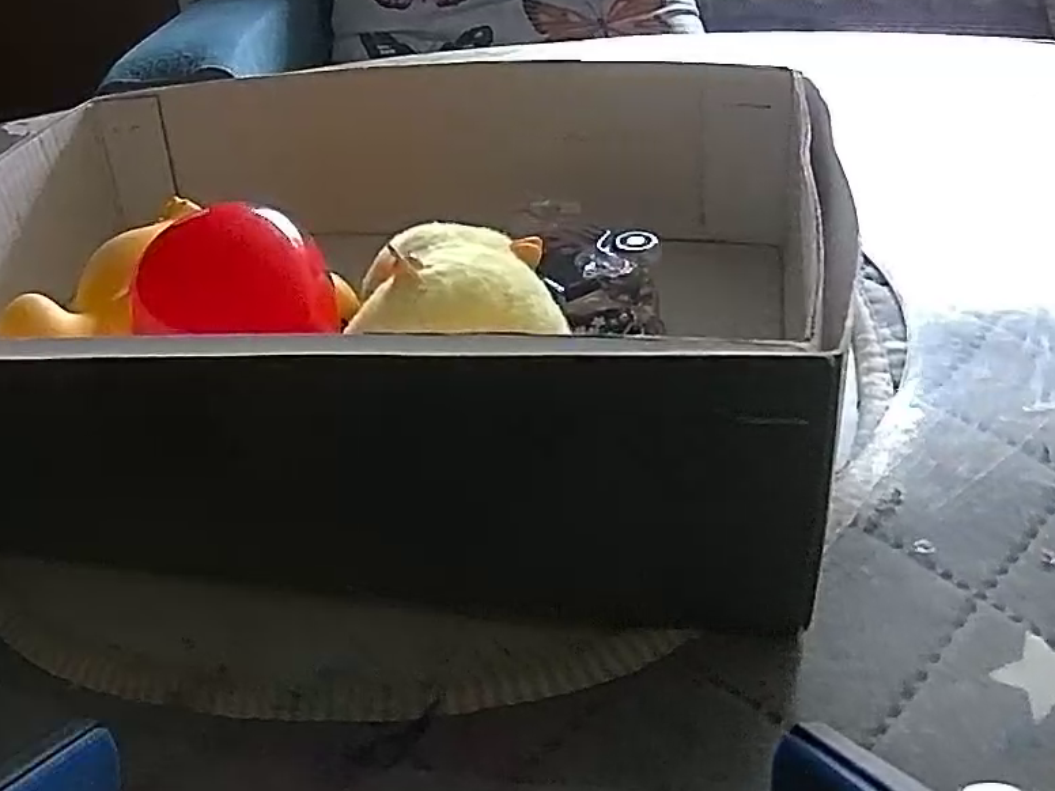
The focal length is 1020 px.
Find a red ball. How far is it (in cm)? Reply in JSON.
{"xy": [229, 271], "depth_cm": 23.9}
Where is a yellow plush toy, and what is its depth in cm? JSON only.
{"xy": [441, 277], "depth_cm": 22.5}
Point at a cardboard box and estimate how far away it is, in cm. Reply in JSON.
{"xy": [651, 480], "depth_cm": 18.9}
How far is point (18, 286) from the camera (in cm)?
35.0
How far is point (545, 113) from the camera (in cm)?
33.6
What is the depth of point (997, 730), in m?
0.180
